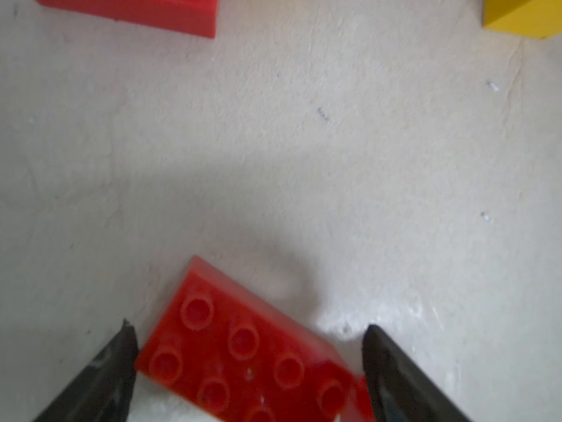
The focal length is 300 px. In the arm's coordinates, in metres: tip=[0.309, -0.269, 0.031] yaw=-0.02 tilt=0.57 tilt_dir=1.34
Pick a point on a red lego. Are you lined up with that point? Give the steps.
Red lego: at (241, 366)
Going straight down, the gripper lands at: (247, 339)
Gap right in the picture ≈ -0.003 m
Gap up in the picture ≈ -0.003 m
Picture right, in the arm's axes = (cos(yaw), sin(yaw)) = (cos(-0.02), sin(-0.02)) = (1.000, -0.020)
Picture up, in the arm's axes = (-sin(yaw), cos(yaw)) = (0.020, 1.000)
Move = gap right × picture right + gap up × picture up = -0.003 × (1.000, -0.020) + (-0.003) × (0.020, 1.000) = (-0.003, -0.003) m
Goal = tip + move = (0.309, -0.269) + (-0.003, -0.003) = (0.306, -0.272) m
Length of the move = √((-0.003)² + (-0.003)²) = 0.004 m
Lined up (within 0.02 m)? 0.004 < 0.02, so yes
